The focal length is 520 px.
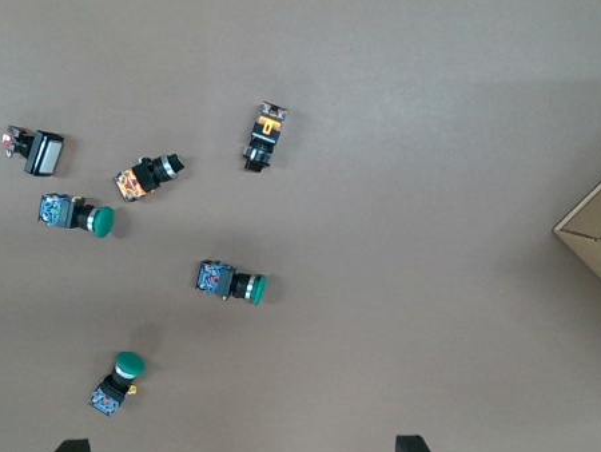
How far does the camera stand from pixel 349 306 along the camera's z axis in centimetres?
63.3

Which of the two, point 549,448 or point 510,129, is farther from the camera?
point 549,448

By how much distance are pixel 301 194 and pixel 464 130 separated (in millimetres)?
201

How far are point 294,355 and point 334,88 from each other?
12.70 inches

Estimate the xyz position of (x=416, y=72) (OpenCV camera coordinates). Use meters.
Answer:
(0.130, -0.172, 0.599)

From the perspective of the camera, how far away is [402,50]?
0.596 metres

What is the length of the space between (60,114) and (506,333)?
1.961 feet

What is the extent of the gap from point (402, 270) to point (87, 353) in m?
0.408

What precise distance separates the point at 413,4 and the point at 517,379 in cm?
46.5

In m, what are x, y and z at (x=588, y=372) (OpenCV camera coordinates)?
(0.361, 0.184, 0.649)

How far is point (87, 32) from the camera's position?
58.7 centimetres

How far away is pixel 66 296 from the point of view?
0.626 meters

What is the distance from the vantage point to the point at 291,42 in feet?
1.945

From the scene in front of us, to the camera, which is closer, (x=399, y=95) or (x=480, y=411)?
(x=399, y=95)

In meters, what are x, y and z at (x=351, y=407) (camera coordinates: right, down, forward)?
(0.065, 0.232, 0.651)

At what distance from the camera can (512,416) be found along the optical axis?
656 mm

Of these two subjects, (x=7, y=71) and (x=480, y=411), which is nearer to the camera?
(x=7, y=71)

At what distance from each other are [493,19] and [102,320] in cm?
57.8

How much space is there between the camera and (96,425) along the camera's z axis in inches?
25.55

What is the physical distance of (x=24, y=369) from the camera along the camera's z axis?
0.638m

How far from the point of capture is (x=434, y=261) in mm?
628
